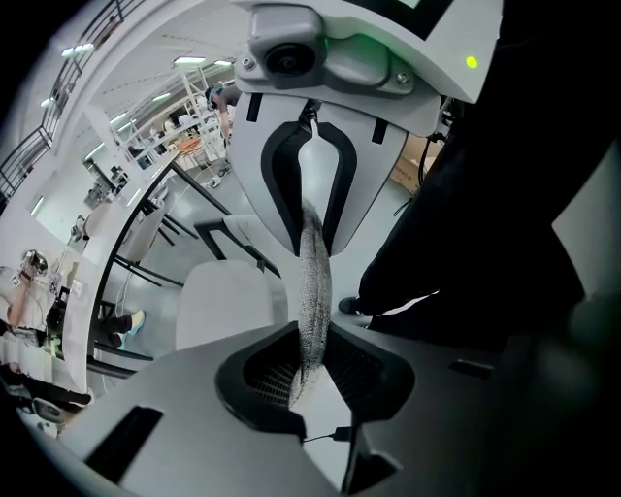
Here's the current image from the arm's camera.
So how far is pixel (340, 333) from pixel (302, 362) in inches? 1.3 inches
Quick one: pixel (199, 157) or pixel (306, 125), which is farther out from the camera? pixel (199, 157)
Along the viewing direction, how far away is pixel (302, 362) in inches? 3.2 inches
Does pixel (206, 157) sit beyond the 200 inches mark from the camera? no
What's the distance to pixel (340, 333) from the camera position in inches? 3.2 inches
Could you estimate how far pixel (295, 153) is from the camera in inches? 3.4 inches
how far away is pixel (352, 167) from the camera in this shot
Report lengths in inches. 2.9 inches
